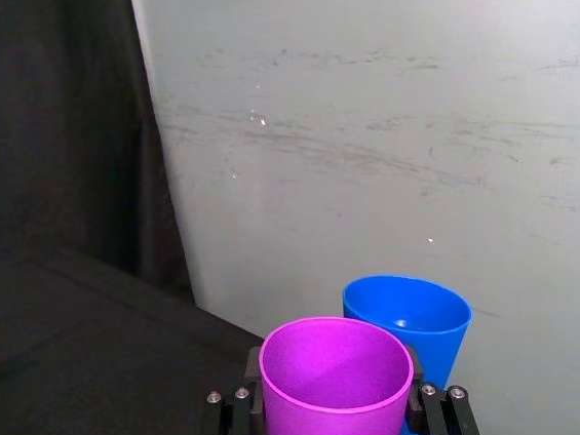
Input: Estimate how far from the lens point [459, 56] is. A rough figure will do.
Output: Roughly 48 cm.
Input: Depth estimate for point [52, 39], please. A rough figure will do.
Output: Roughly 69 cm.
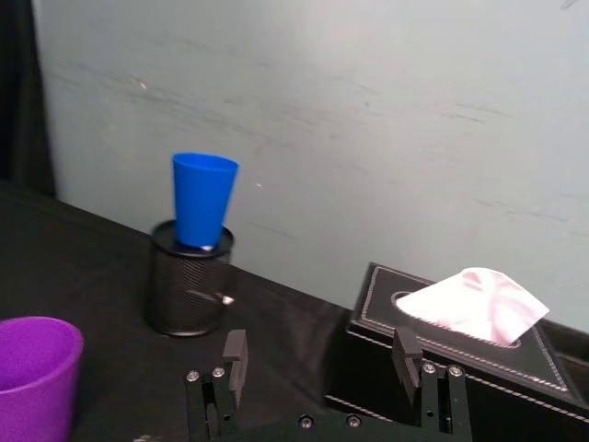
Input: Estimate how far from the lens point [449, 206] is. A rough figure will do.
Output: Roughly 65 cm.
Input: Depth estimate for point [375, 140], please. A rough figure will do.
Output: Roughly 66 cm.
